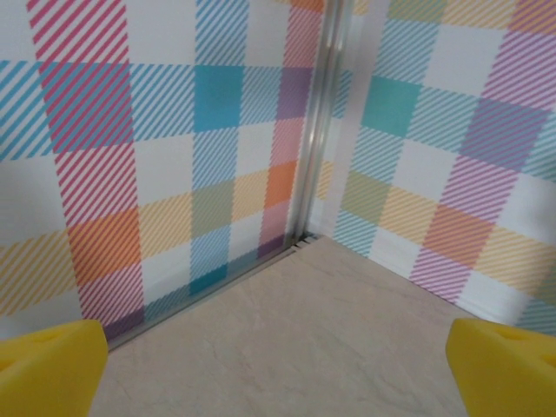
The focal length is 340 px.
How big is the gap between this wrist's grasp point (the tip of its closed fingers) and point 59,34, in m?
0.344

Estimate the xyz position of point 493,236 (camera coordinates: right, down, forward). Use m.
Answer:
(0.348, 0.043, 0.532)

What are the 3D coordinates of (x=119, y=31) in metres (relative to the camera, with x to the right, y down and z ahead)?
(-0.155, -0.179, 0.341)

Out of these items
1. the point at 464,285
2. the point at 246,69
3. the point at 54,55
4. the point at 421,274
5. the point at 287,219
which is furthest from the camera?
the point at 287,219

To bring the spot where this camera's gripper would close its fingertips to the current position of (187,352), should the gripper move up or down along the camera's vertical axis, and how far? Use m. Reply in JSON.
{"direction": "down", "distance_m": 0.152}

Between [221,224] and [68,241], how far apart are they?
250mm

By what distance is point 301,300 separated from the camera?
561mm

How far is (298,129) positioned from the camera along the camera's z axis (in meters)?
0.650

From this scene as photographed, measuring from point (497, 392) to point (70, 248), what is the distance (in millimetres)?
427

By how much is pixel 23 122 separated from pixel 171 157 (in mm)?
172

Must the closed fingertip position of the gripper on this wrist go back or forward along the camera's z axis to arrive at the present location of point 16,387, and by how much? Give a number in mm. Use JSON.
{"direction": "back", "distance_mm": 30}

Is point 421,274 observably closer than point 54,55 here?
No

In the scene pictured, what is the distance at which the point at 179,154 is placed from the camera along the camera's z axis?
1.508ft

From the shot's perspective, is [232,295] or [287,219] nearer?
[232,295]

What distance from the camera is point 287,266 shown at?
2.089 ft

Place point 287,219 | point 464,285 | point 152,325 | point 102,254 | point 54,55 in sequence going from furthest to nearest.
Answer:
point 287,219
point 464,285
point 152,325
point 102,254
point 54,55

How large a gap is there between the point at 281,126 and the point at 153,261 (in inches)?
12.29

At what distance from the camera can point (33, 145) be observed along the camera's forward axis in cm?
32.3

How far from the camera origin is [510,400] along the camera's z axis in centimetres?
7.1

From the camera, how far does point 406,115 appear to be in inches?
22.43

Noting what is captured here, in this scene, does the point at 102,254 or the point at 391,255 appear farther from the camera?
the point at 391,255

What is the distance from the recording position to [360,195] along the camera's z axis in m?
0.667

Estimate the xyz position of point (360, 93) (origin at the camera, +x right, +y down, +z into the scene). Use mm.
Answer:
(158, -209, 611)

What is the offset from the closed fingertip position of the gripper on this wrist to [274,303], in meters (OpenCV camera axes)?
(0.002, 0.115, 0.452)

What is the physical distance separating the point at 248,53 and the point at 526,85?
0.382 meters

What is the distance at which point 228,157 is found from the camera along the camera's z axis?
535mm

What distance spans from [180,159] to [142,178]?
2.31 inches
